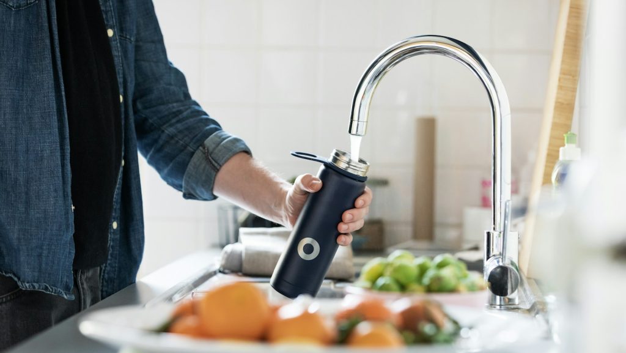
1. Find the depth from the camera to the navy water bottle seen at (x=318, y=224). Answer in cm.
Approx. 150.9 cm.
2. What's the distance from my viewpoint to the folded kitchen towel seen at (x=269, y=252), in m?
Approx. 2.085 m.
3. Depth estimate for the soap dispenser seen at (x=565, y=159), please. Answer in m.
Approx. 1.806 m.
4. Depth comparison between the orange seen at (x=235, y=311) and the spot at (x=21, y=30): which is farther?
The spot at (x=21, y=30).
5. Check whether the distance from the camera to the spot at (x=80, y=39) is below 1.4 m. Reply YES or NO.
NO.
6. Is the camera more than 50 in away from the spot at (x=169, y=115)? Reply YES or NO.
YES.
